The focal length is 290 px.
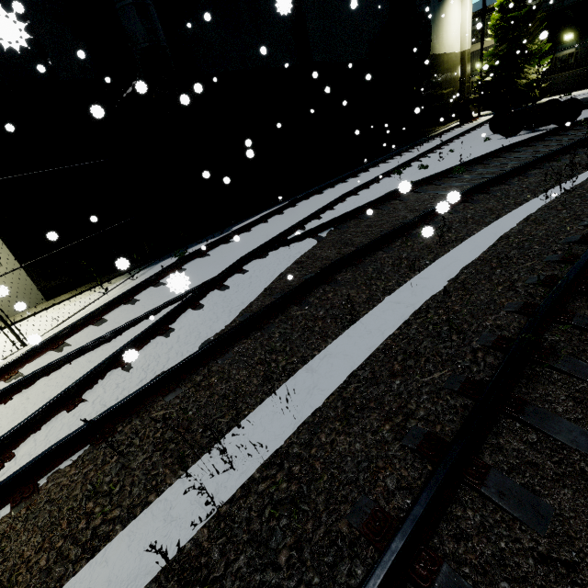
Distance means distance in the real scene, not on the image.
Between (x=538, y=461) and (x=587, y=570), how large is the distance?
1.90ft

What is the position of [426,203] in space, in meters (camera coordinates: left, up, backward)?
(-3.44, 2.35, -7.62)

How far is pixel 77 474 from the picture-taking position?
2848 mm

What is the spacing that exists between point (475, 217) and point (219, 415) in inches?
246

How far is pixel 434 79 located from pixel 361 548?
2889cm

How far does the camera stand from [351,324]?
4.08 m

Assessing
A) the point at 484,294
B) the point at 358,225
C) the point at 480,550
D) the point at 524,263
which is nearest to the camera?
the point at 480,550

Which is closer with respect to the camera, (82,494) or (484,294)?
(82,494)

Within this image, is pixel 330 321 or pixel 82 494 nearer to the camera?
pixel 82 494

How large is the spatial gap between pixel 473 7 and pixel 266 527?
43694 millimetres

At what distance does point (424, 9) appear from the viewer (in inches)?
640

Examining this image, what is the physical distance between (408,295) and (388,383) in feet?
6.02

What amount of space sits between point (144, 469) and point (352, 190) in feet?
31.5

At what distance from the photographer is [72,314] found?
723cm

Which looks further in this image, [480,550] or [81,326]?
[81,326]

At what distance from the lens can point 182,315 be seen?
5016mm

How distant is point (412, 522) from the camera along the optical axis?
5.62 ft

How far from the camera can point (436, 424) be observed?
7.91 feet

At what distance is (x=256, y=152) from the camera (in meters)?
12.4

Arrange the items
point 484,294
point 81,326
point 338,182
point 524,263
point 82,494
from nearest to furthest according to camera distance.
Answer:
point 82,494, point 484,294, point 524,263, point 81,326, point 338,182

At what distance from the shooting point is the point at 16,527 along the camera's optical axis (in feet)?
8.30

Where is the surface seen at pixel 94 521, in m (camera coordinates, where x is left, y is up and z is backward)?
(1.70, -1.93, -2.49)

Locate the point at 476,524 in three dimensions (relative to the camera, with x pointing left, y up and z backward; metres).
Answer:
(-1.13, -1.42, -1.82)
